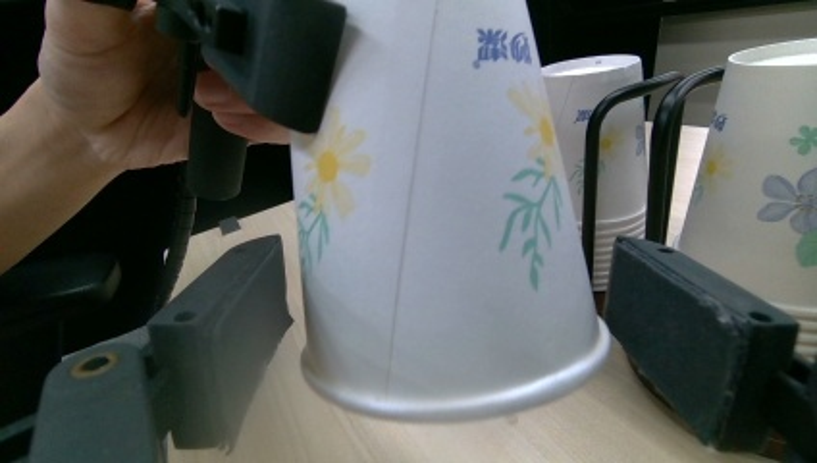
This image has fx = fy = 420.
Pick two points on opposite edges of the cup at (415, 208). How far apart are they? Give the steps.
Actual span ≈ 5.3 cm
Edges: (297, 215), (568, 201)
Span in pixels = √((568 - 297)² + (215 - 201)²) = 271 px
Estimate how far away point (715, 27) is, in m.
0.955
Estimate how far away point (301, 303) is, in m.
0.313
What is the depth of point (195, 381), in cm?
6.3
